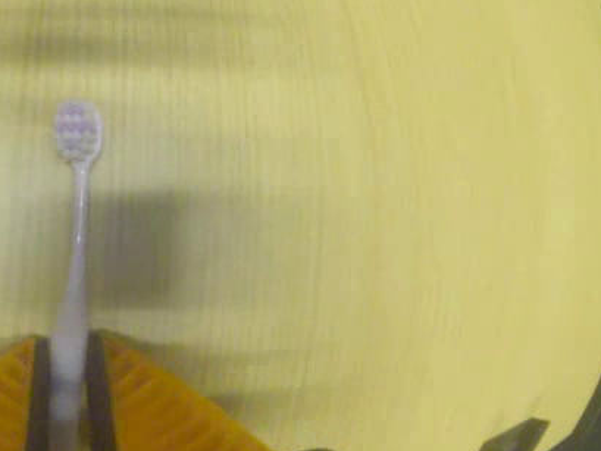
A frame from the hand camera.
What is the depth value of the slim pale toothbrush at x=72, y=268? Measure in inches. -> Approx. 4.7 in.
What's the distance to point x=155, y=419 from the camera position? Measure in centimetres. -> Approx. 10.0 cm.
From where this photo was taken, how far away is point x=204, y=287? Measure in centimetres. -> Approx. 14.1 cm.
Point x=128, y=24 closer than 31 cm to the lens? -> Yes.
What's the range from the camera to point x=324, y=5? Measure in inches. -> Approx. 6.5 in.
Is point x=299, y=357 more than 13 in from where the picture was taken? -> No.
